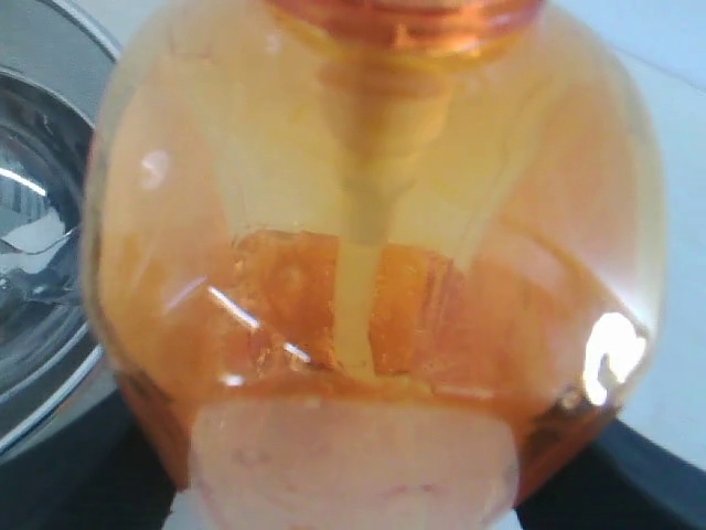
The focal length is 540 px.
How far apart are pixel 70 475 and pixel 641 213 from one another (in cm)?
39.3

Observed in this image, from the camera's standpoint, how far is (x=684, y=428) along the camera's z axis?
311 millimetres

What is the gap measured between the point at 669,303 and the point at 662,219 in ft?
0.214

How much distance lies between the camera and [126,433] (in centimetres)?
8.1

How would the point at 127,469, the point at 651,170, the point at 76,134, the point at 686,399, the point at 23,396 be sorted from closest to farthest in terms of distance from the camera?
the point at 127,469
the point at 23,396
the point at 76,134
the point at 686,399
the point at 651,170

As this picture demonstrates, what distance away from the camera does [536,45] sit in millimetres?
428

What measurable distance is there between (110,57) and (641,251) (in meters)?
0.332

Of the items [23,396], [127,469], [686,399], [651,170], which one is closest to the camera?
[127,469]

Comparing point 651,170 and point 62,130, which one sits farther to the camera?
point 651,170

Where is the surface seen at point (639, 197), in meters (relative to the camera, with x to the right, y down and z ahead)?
(0.203, -0.031, 0.387)

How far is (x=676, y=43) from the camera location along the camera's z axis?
1.429 ft

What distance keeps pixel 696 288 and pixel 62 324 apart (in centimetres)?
37.2

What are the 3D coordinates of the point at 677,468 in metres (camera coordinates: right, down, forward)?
(0.044, 0.031, 0.074)

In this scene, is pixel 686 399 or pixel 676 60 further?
pixel 676 60

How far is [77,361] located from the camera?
0.171 m

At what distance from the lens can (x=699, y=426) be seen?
0.315m

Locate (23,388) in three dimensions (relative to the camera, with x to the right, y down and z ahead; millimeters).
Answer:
(-99, 44, 166)

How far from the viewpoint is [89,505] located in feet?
0.234

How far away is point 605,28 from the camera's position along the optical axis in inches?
17.47

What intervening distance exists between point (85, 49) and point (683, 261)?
376 millimetres

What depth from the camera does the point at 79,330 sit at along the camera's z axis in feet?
0.589

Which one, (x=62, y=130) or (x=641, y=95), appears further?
(x=641, y=95)

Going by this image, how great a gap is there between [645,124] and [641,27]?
0.079 metres
